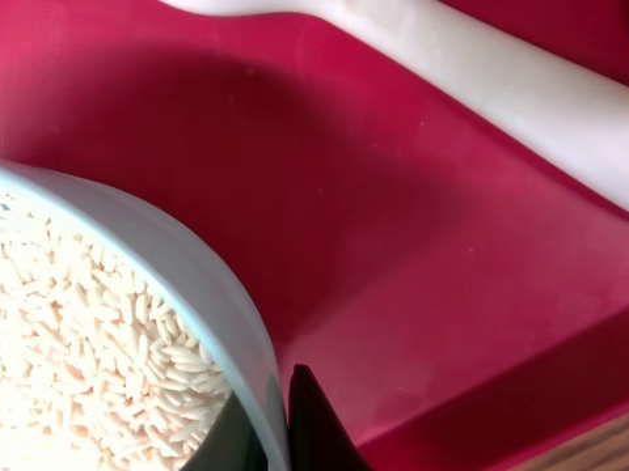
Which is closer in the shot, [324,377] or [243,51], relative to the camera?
[243,51]

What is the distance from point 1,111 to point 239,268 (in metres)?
0.060

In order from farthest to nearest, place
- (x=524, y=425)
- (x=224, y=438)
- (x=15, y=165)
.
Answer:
(x=524, y=425)
(x=15, y=165)
(x=224, y=438)

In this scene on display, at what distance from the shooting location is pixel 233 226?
3.80 inches

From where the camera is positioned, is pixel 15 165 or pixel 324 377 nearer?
pixel 15 165

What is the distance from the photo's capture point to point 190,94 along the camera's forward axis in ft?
0.283

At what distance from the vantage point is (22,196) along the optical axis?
0.084 metres

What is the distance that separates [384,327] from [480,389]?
0.112 feet

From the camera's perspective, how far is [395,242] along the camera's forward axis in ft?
0.336

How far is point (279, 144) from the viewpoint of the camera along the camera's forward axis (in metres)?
0.092

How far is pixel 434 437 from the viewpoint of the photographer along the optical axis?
4.59 inches

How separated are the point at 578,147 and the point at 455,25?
0.037 meters

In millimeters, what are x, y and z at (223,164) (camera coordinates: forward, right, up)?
(92, -20, 16)

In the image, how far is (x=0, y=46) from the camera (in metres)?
0.079

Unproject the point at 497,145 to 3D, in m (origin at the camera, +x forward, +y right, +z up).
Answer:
(0.097, 0.041, 0.020)

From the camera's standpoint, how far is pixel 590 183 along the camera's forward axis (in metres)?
0.099

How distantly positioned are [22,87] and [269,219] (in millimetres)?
58

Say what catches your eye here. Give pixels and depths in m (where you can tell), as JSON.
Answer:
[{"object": "white spoon", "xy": [545, 90], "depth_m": 0.089}, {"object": "pale blue bowl", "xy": [191, 288]}]
